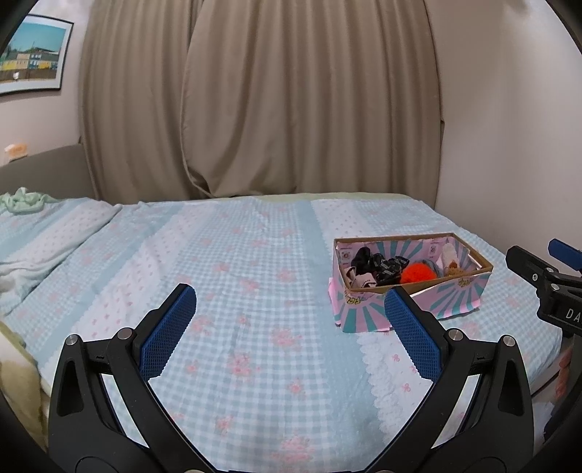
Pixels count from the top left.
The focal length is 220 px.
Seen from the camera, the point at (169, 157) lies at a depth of 100.6cm.
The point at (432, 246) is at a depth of 46.1cm.
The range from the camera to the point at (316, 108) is 98.3cm.
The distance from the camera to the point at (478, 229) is 73.8cm.
